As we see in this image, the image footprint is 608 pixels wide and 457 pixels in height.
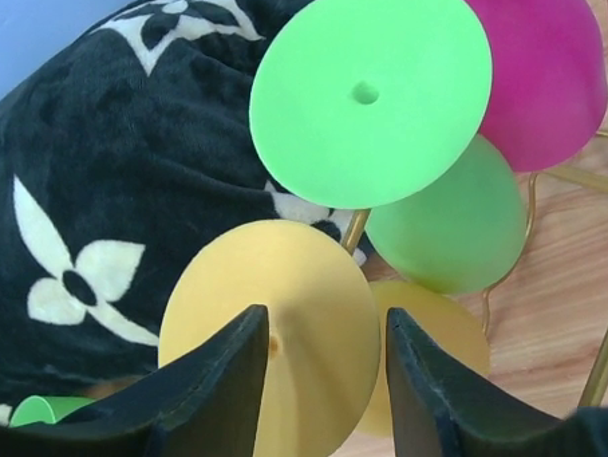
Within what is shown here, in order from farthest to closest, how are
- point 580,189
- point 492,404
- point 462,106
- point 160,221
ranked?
point 580,189 > point 160,221 > point 462,106 > point 492,404

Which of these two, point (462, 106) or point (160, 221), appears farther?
point (160, 221)

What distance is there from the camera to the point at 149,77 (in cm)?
44.0

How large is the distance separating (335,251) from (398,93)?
49 mm

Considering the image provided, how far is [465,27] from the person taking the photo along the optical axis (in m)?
0.146

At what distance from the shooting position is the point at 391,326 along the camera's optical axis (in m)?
0.124

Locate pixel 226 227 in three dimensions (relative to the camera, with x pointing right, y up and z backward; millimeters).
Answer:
(-58, 1, -407)

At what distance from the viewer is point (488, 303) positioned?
0.443 metres

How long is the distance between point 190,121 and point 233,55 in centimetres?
10.0

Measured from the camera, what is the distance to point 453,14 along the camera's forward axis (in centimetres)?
14.8

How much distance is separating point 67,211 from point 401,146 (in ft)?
1.175

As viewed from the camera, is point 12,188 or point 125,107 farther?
point 12,188

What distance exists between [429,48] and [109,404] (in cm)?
12.3

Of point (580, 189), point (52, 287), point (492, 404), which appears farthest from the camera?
point (52, 287)

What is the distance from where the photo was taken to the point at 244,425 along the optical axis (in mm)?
111

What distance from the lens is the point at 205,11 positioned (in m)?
0.485

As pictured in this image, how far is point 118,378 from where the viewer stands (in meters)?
0.552

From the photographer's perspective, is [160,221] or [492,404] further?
[160,221]

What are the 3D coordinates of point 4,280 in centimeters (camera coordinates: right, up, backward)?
(-26.8, -4.7, -48.7)

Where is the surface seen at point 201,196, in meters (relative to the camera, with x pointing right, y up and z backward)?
(-0.076, 0.024, -0.401)

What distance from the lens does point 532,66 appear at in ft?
0.734

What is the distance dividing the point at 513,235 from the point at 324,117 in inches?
5.59

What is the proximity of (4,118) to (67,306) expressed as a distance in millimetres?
179
